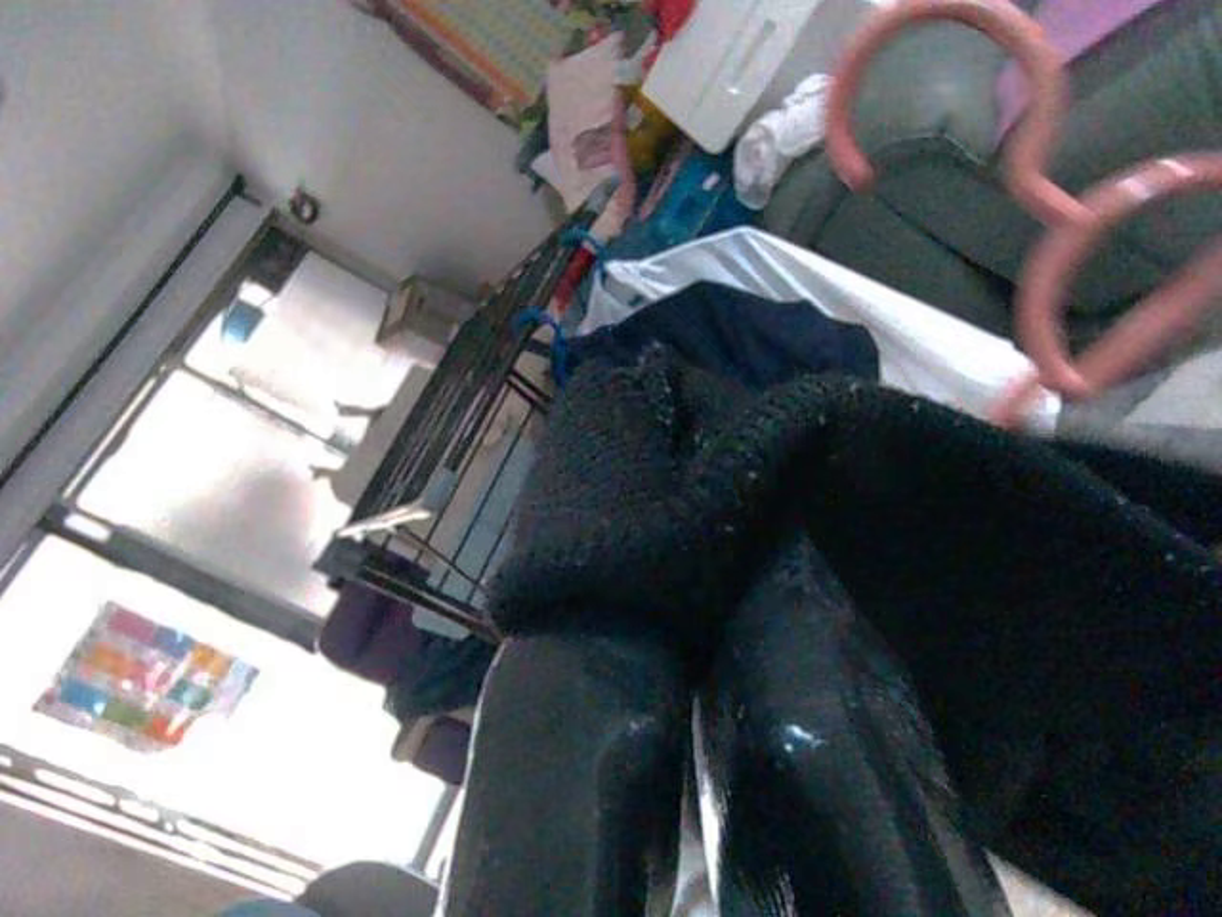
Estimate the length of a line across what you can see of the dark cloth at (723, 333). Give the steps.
Actual span ≈ 30.7 cm
Endpoints: (620, 321), (876, 353)
Span in pixels = sqrt((876 - 620)^2 + (353 - 321)^2) = 258 px
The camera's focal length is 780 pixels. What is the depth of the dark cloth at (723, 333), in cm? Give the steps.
Distance from the camera = focal length * actual span / span in pixels = 780 * 30.7 / 258 = 92.8 cm
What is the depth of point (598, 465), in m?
0.071
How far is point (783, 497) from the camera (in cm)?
6.8
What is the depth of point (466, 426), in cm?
93.9
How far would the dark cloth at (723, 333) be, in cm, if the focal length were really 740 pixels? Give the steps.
Distance from the camera = focal length * actual span / span in pixels = 740 * 30.7 / 258 = 88.1 cm
